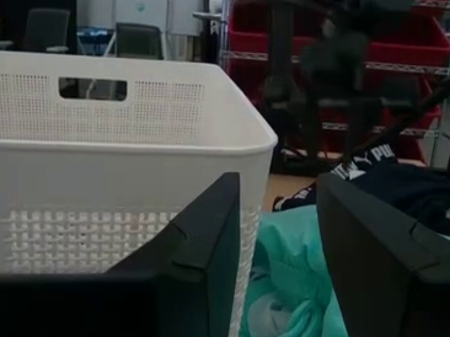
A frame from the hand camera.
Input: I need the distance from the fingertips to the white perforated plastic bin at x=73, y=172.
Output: It's 0.083 m.
